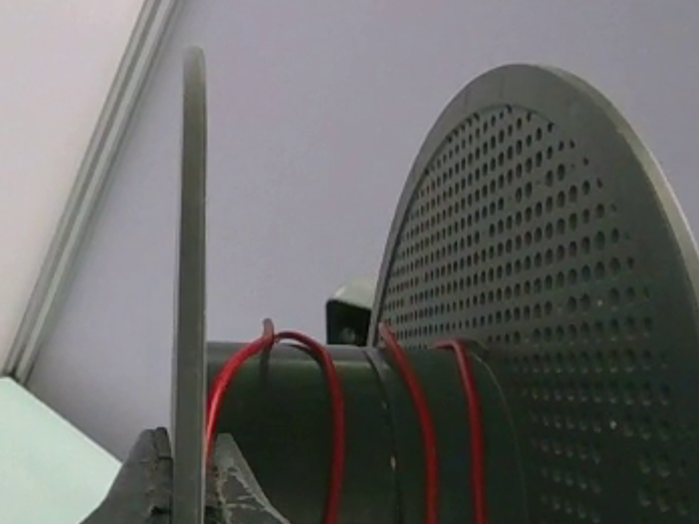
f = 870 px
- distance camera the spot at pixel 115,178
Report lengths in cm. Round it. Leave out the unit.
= 103
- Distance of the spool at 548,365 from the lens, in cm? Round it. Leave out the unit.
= 16
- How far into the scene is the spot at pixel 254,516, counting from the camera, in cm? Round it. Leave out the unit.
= 10
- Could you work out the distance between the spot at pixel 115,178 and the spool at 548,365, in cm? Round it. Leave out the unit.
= 93
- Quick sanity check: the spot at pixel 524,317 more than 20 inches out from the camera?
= Nope.
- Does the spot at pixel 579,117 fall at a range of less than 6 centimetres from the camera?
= Nope.
